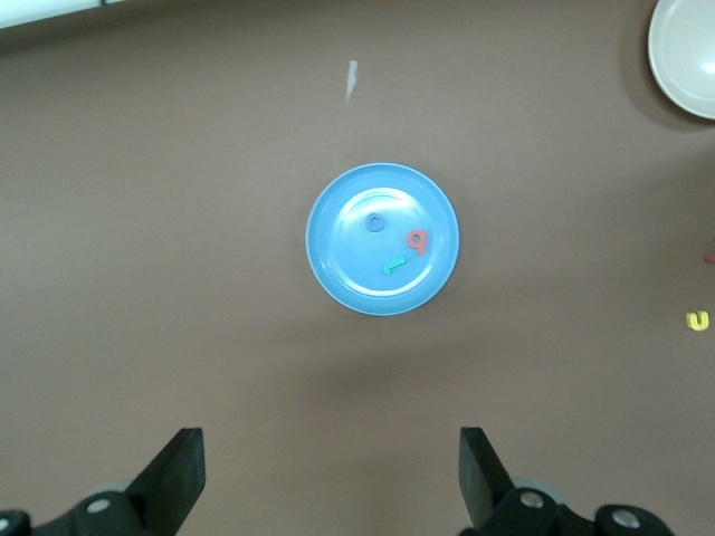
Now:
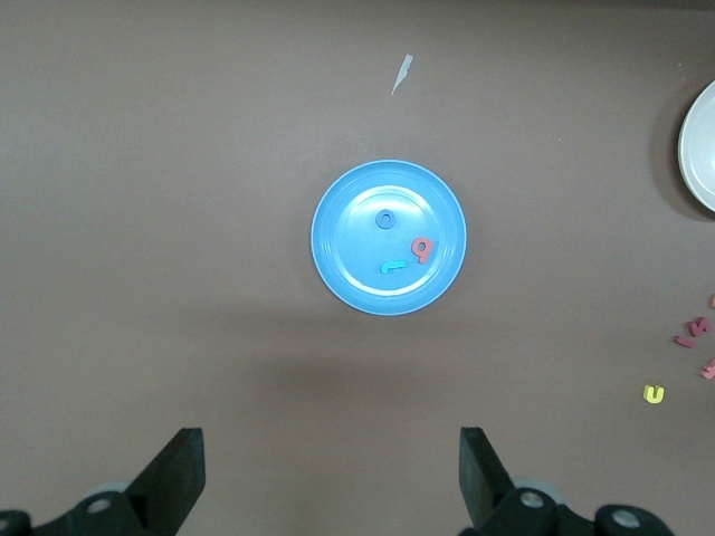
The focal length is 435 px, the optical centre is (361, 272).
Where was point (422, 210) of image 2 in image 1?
[408, 204]
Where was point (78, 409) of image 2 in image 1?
hidden
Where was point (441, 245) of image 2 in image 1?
[435, 231]
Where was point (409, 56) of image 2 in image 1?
[353, 62]
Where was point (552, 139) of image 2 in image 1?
[516, 96]
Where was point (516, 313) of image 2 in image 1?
[529, 276]
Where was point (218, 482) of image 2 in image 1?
[290, 506]
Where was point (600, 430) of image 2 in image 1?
[650, 370]
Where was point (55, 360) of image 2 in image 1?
[118, 428]
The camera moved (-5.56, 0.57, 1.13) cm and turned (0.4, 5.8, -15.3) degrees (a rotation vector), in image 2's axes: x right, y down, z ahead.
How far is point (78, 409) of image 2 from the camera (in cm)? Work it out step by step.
Same point in image 1: hidden, so can't triangulate
Estimated depth ~ 59.2 cm
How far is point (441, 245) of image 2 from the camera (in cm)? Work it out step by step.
Same point in image 1: (435, 231)
Lens distortion: small
Corrected for the turn = (435, 231) rotated by (-0.4, -5.8, 15.3) degrees = (398, 249)
Parallax in x = 398 - 441 = -43 px
Pixels from centre = 398 - 361 = 37 px
Depth = (focal length * move right - pixels from centre * move ahead) / parallax = (435 * (-5.56) - 37 * 1.13) / (-43) = (-2418.6 - 41.81) / (-43) = -2460.41 / (-43) = 57.2 cm
